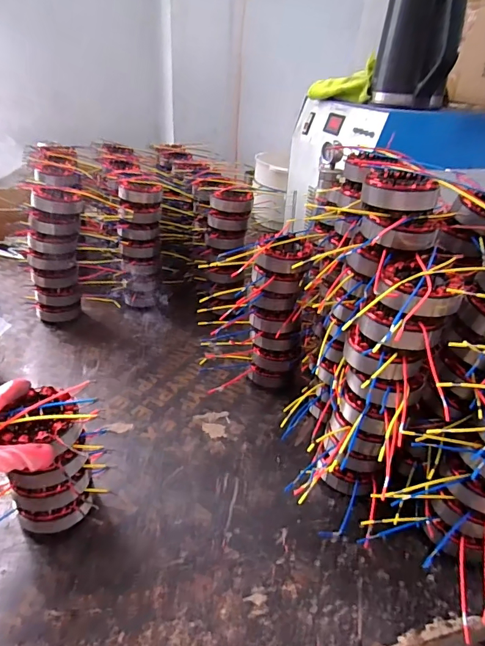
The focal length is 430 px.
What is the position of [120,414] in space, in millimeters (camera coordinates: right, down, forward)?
(-191, 143, 664)

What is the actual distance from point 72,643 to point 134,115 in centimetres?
209.8

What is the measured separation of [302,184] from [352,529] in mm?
847

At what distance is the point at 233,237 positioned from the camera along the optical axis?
869mm

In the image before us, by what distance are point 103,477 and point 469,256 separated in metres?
0.57

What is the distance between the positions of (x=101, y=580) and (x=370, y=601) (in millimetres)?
288

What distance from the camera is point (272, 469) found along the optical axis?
0.59 metres

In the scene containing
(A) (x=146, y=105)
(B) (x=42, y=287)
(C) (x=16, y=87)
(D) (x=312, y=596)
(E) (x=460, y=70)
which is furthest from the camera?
(A) (x=146, y=105)

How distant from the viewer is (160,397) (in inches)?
28.01

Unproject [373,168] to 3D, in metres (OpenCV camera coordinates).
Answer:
(0.167, -0.198, 0.544)

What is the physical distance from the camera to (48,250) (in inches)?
31.50

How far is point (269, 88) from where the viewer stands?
1476 millimetres

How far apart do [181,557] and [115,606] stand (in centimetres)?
8.0

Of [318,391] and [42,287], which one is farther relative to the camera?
[42,287]

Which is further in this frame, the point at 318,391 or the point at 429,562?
the point at 318,391

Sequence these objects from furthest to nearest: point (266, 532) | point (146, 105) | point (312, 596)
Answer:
point (146, 105)
point (266, 532)
point (312, 596)

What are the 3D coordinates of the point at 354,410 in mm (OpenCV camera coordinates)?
(135, 106, 513)

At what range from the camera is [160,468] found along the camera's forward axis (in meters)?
0.58

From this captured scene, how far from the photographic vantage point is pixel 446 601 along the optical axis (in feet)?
1.50

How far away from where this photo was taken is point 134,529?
19.87 inches

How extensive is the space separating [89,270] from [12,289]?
23.7 centimetres

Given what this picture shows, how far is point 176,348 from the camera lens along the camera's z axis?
830mm

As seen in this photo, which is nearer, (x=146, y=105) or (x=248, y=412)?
(x=248, y=412)
